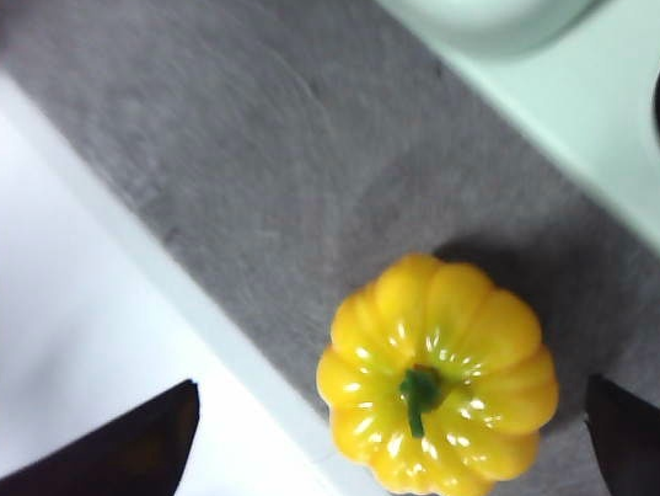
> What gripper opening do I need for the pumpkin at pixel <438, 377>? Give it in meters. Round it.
~0.08m
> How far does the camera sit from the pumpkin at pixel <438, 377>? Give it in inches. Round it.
~7in
